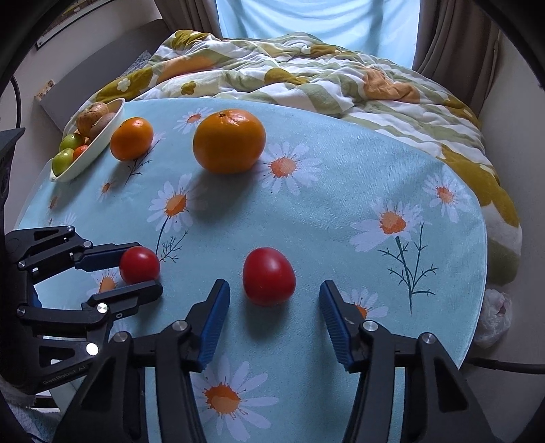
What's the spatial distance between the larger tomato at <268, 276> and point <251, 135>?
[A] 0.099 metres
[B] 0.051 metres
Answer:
A
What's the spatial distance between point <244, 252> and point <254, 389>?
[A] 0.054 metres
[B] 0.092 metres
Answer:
B
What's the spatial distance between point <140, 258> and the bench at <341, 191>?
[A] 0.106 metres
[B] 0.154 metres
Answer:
B
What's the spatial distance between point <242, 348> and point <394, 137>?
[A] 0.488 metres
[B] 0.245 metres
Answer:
A
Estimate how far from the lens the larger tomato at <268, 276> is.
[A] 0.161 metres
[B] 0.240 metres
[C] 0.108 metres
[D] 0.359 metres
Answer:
C
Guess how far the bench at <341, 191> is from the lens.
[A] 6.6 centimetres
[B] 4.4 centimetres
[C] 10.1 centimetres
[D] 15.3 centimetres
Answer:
D
